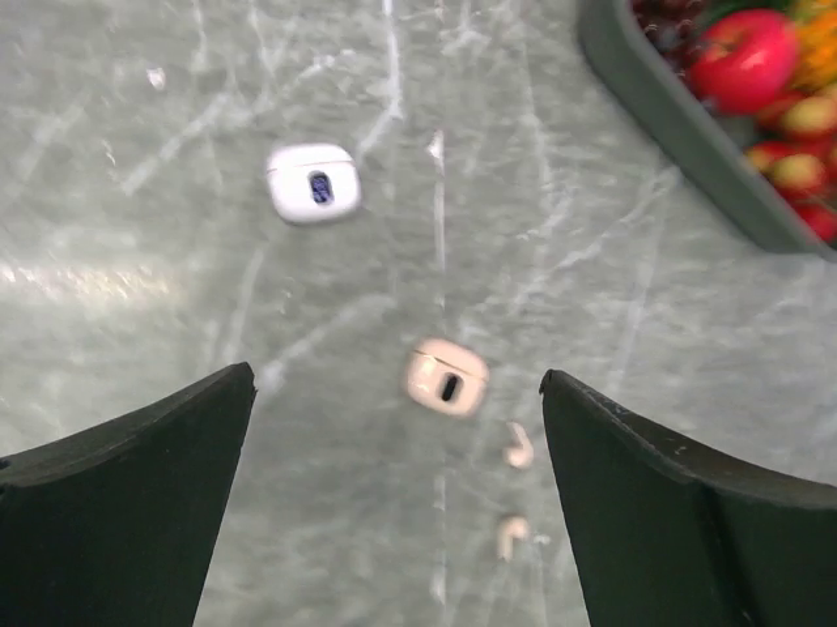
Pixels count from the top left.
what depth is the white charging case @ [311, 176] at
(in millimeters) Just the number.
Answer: 295
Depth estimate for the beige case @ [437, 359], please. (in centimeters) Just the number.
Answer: 32.5
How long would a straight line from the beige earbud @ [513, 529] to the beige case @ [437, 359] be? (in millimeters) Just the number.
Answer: 140
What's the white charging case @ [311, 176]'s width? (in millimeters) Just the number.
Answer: 53
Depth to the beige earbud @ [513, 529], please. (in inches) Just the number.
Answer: 14.2
